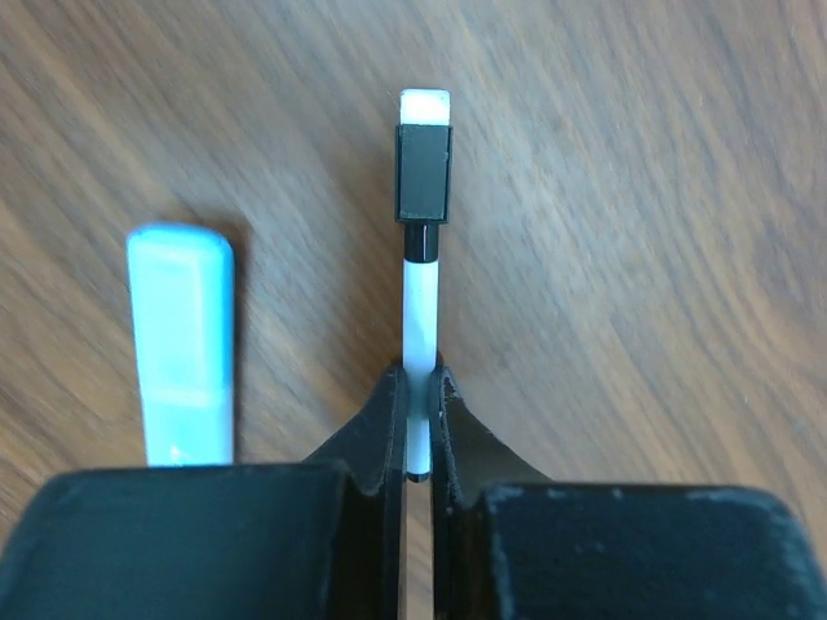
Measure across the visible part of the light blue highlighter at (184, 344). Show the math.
Physical size: about 2.4 cm
Endpoints: (134, 346), (235, 342)
Size in pixels = sqrt((235 - 134)^2 + (346 - 342)^2) = 101 px
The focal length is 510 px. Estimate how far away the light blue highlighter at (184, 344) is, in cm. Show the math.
Depth = focal length * physical size / size in pixels = 510 * 2.4 / 101 = 12.1 cm
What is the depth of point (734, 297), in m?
0.15
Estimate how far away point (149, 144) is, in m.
0.12
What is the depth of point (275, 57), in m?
0.12
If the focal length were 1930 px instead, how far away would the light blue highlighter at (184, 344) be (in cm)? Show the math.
Depth = focal length * physical size / size in pixels = 1930 * 2.4 / 101 = 45.9 cm
